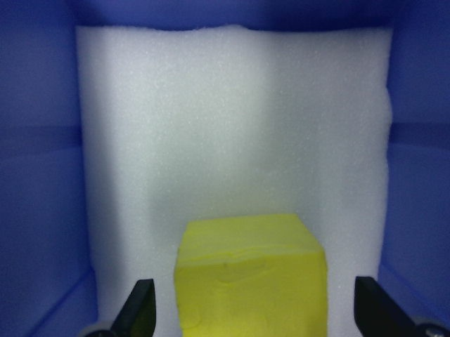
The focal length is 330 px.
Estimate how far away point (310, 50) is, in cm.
17.4
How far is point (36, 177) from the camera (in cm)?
14.3
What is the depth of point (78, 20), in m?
0.17
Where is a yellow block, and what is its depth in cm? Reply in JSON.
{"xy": [250, 273], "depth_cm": 12.9}
